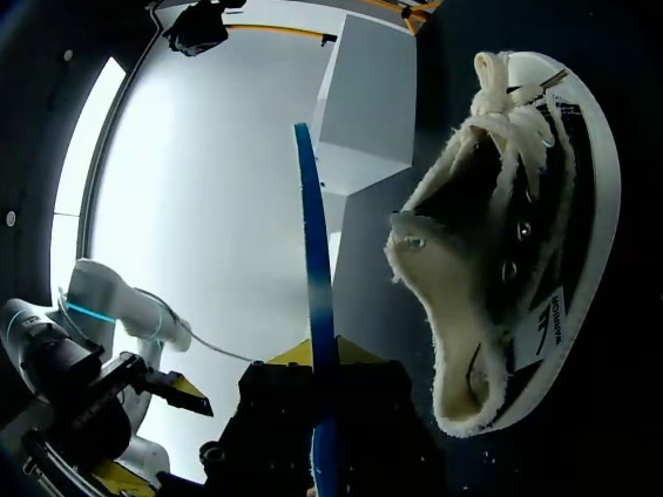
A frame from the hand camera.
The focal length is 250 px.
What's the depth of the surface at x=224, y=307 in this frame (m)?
Roughly 1.502 metres.

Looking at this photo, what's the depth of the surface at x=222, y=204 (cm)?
145.5 centimetres or so.

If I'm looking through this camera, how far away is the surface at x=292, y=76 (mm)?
Somewhere near 1414 millimetres.

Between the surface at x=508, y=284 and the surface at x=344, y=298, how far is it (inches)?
That's roughly 20.6 inches.

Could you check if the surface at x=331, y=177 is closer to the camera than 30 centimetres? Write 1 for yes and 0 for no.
0

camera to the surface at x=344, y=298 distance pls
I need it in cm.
That's 58.5 centimetres.

